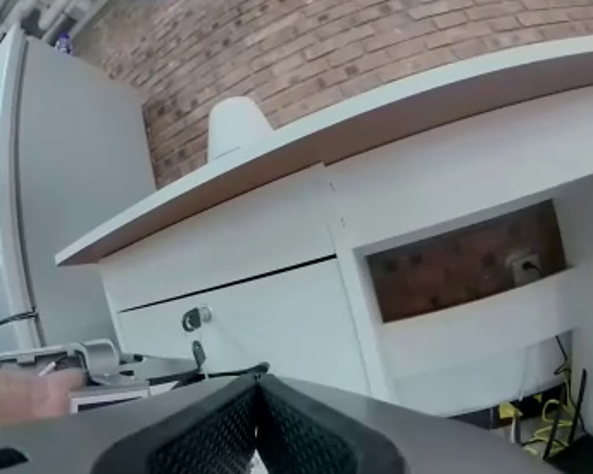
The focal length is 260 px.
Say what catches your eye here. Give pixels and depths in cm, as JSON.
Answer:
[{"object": "small round lock", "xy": [199, 318], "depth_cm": 25.0}]

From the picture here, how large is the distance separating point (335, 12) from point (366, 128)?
87.5 cm

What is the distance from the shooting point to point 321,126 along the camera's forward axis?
0.16 meters

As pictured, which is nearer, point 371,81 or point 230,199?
point 230,199

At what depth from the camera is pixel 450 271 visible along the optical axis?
2.187 feet

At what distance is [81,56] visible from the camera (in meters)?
1.10

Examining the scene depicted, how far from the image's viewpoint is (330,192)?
0.22 m

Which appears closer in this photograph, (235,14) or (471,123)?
(471,123)

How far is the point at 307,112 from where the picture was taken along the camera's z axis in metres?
0.77

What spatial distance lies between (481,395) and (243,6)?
149.5cm

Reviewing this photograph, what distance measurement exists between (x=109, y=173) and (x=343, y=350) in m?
0.80

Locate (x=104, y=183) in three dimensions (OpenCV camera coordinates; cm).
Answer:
(-55.0, -16.2, 62.8)

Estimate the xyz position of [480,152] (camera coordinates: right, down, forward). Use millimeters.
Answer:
(153, -70, 194)

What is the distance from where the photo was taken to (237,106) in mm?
619

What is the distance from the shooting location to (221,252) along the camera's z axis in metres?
0.25

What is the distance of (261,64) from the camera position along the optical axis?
0.80 meters

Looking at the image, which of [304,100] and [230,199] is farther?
[304,100]

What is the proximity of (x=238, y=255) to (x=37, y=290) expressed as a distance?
0.50 metres
